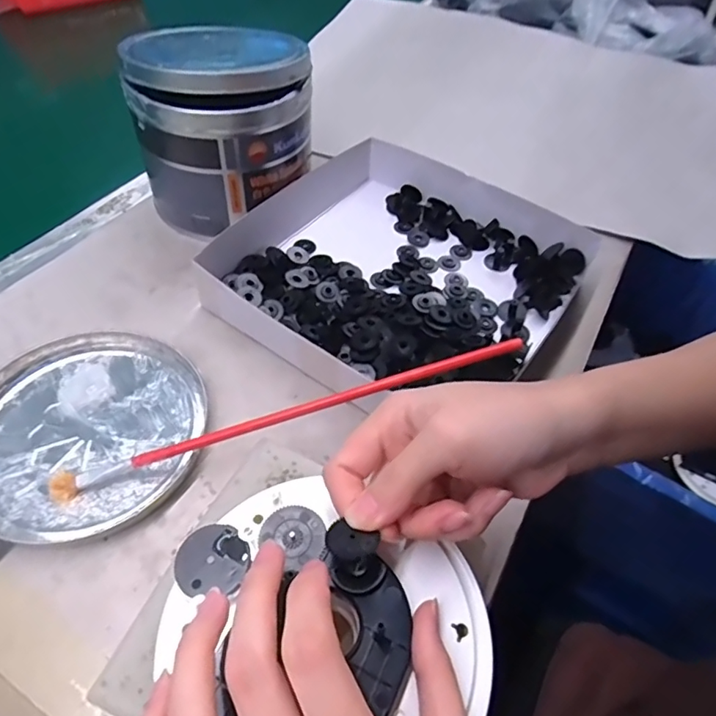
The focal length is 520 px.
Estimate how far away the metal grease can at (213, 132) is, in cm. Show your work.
Edge pixels: (211, 26), (211, 237)
Real span ≈ 15.8 cm
Apparent span = 237 − 26 = 211 px
Depth = focal length × real span / apparent span = 520 × 15.8 / 211 = 38.9 cm
